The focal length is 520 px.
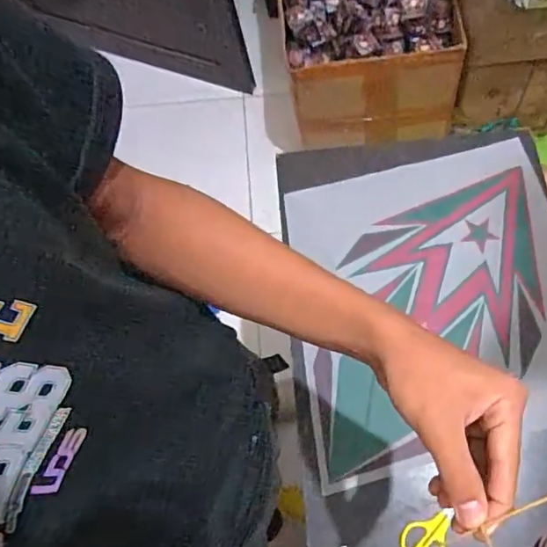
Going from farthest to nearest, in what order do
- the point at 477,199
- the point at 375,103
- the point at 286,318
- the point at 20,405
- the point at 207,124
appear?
the point at 207,124 → the point at 375,103 → the point at 477,199 → the point at 286,318 → the point at 20,405

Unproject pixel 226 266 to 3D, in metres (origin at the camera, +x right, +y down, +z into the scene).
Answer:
(-0.028, -0.005, 0.385)

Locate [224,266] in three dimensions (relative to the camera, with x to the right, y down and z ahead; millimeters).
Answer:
(-29, -5, 386)

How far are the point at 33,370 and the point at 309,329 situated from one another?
183 mm

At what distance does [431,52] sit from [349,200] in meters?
0.652

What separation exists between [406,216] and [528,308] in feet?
0.707

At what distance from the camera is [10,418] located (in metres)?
0.234

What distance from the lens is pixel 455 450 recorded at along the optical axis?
0.299 metres

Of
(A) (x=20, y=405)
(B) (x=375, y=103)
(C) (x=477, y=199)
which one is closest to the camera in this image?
(A) (x=20, y=405)

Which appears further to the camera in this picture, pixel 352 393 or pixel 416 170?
pixel 416 170

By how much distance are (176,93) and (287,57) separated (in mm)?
631

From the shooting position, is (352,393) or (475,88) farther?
(475,88)

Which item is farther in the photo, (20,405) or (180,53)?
(180,53)

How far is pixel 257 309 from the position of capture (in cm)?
38.8

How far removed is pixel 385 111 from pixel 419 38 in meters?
0.190

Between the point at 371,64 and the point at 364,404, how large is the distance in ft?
2.931

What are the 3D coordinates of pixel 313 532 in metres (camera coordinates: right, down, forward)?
(0.054, 0.306, 0.602)

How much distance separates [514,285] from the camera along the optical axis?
0.668m

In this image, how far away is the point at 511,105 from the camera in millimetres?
1379

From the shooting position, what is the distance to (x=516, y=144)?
2.376ft

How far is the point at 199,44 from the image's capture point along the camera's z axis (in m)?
1.749

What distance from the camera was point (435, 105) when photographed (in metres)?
1.294

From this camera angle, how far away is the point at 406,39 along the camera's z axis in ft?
4.114
